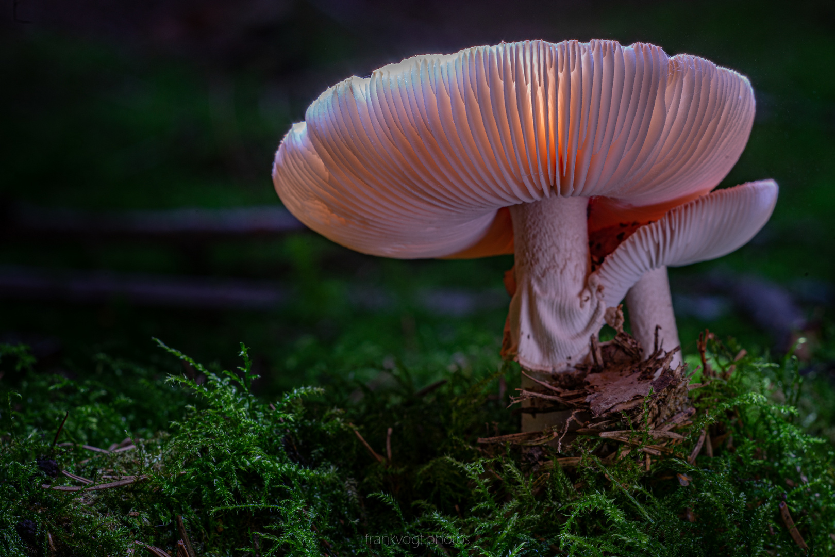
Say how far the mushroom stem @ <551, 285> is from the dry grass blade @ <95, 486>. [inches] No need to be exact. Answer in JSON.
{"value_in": 4}
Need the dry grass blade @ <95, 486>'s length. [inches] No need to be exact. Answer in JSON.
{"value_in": 1}
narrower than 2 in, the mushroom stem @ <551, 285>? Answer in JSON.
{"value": true}
